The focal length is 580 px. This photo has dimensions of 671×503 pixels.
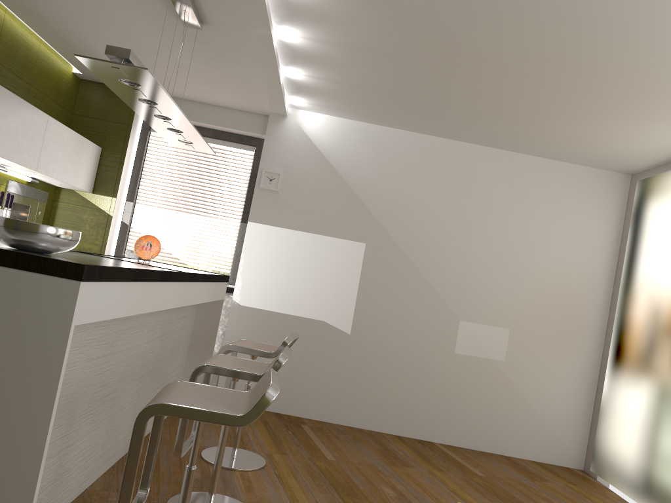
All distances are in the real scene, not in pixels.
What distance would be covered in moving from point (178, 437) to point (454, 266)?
328 centimetres

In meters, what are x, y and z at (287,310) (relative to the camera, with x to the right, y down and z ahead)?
(-0.43, 0.54, 5.27)

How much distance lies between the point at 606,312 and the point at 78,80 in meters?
5.33

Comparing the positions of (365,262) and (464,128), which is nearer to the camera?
(464,128)

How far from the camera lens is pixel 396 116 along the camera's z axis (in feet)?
16.5

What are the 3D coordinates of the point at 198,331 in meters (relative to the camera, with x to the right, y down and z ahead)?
(-1.11, 0.64, 4.70)

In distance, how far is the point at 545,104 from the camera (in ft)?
13.5

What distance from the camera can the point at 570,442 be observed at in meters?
5.28

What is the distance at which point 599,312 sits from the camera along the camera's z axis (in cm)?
535

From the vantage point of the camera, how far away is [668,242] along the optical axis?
4598 millimetres

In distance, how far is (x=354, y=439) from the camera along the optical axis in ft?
15.7

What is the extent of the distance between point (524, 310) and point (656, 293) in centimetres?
111

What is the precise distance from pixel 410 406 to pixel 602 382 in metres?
1.74

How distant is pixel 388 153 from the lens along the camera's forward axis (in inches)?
211

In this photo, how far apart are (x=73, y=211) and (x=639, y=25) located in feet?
15.4

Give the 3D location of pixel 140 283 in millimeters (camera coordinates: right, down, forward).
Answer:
(-815, 133, 2429)

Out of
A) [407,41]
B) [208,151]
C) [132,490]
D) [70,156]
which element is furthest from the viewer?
[70,156]

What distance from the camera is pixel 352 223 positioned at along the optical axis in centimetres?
533

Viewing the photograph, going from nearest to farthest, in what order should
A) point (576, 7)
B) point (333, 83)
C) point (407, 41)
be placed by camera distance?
point (576, 7) < point (407, 41) < point (333, 83)

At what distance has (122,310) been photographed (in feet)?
7.45

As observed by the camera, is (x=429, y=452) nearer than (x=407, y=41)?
No

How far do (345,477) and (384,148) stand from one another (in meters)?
2.93

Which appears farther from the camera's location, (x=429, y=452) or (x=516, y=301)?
(x=516, y=301)
